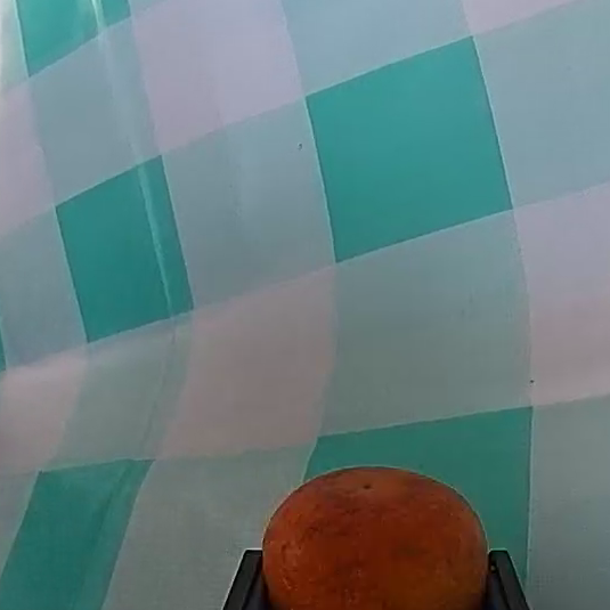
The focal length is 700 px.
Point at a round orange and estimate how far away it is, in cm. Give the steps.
Position in the image: (373, 558)
Edges: (263, 574), (485, 574)
Size in pixels = 485 - 263 = 222 px
True size ~ 3.5 cm
Distance from the camera = focal length * true size / size in pixels = 700 * 3.5 / 222 = 11.0 cm
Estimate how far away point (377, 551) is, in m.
0.10
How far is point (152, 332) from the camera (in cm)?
24.0
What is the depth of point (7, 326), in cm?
27.8
